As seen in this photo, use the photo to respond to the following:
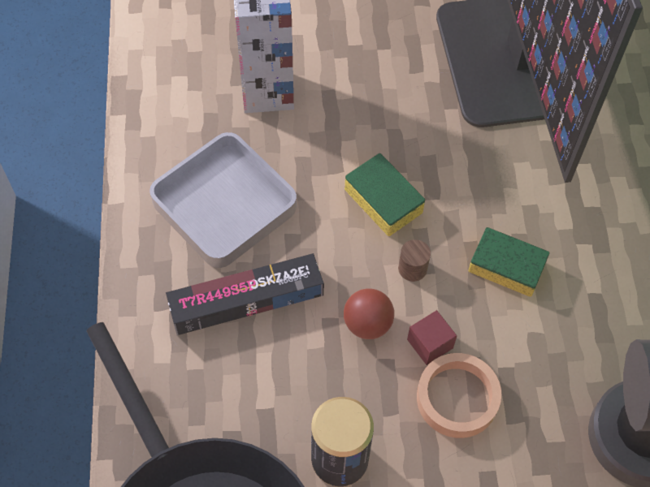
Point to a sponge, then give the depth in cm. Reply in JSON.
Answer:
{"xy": [509, 261], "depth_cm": 130.2}

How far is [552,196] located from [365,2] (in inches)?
16.11

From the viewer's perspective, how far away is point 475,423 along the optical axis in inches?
47.55

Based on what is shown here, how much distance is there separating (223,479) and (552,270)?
1.600 ft

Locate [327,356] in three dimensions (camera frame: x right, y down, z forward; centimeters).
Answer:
(0.3, 13.7, 127.1)

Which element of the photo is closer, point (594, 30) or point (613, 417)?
point (594, 30)

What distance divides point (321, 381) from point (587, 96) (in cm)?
45.3

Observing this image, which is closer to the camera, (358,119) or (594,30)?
(594,30)

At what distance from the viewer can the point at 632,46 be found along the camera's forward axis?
1.505 meters

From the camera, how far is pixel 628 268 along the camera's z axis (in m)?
1.334

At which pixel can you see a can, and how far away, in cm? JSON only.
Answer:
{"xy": [341, 441], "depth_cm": 109.5}

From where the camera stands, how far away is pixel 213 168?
1394 mm

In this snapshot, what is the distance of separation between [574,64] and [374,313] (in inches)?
14.54

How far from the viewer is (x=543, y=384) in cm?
125.7

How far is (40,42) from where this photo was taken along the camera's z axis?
2.374 m

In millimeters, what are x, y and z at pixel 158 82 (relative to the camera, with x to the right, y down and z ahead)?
(-233, -225, 1465)

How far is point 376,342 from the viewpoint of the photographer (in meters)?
1.280

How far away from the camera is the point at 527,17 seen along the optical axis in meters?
1.355
